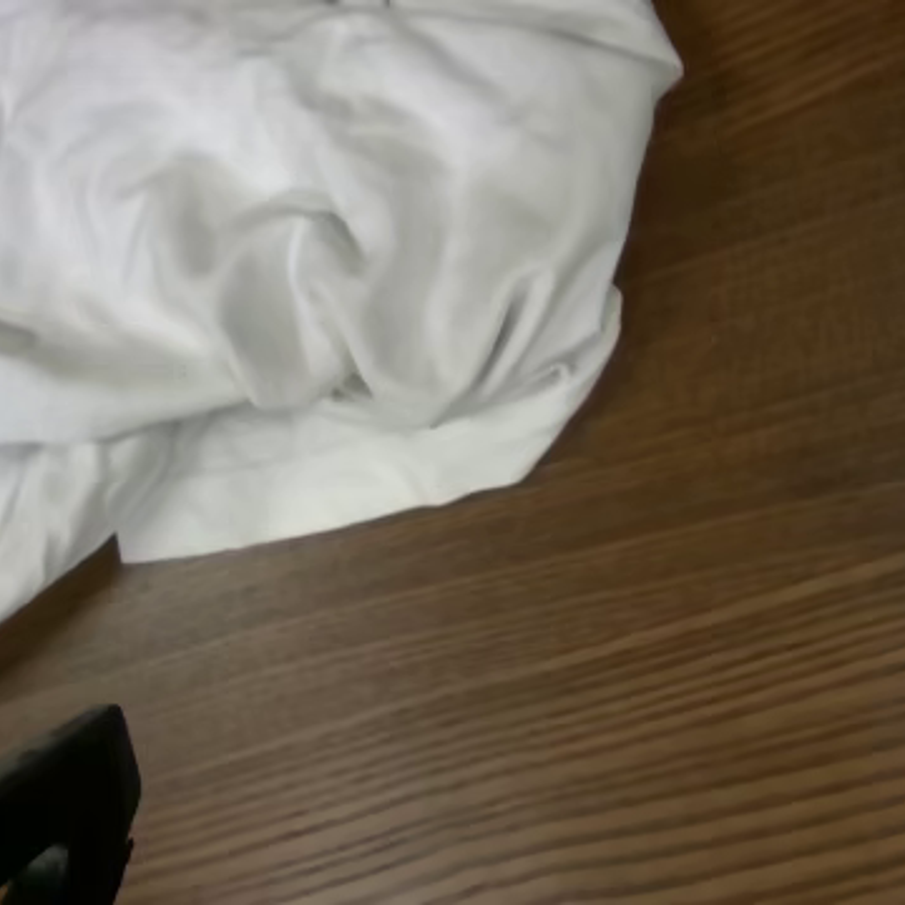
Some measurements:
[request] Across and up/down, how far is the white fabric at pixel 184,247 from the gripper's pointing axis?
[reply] Left: 0.099 m / up: 0.029 m
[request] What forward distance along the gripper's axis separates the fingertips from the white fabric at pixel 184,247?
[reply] 0.153 m
